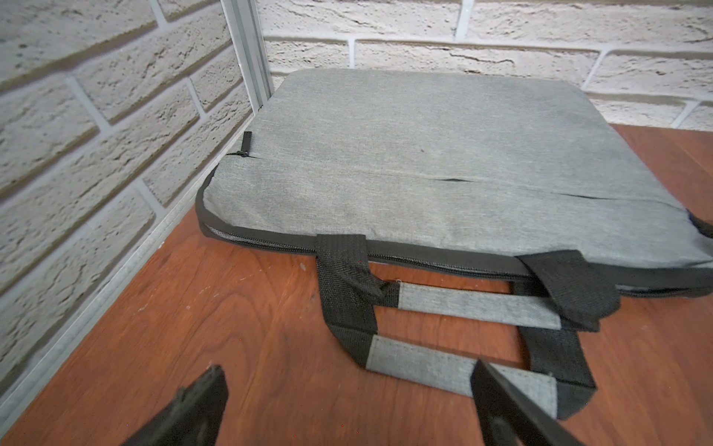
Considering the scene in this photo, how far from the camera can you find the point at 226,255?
0.211 metres

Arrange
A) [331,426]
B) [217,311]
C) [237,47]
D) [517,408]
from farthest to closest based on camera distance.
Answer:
[237,47] → [217,311] → [331,426] → [517,408]

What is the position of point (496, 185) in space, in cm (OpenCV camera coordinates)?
(12.0, -3.2, 20.8)

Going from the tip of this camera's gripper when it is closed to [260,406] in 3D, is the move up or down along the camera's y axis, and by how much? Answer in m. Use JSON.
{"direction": "down", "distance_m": 0.047}

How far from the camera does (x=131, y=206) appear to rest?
257mm

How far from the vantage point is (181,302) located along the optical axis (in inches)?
7.41

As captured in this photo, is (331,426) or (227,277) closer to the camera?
(331,426)

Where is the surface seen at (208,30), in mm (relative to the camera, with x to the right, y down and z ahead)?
(-185, -236, 321)

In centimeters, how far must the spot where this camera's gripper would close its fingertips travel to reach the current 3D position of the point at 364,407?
6.6

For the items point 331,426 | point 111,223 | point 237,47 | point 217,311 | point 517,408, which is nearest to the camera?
point 517,408

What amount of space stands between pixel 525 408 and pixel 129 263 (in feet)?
1.124

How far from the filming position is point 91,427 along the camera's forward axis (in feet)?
0.469

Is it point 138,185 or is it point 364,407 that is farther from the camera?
point 138,185

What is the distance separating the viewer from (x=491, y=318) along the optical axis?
0.536 ft

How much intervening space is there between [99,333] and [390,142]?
27.4cm

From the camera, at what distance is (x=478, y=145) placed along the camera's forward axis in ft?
0.804

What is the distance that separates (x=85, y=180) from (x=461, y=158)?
33.3cm

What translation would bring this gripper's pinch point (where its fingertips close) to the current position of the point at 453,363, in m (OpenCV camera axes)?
(0.060, 0.025, 0.052)

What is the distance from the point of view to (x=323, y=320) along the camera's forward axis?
17.3cm

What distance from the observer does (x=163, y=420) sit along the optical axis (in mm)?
66

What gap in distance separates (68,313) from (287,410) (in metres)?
0.227

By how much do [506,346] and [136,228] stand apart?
0.351 meters

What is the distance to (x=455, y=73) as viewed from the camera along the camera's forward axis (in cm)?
34.8

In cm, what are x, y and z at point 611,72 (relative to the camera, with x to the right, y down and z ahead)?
(32.9, -18.4, 31.7)

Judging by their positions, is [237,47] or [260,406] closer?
[260,406]

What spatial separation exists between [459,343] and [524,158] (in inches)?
6.79

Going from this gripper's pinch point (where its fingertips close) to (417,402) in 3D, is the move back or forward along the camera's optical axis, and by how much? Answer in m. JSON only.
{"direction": "forward", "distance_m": 0.047}
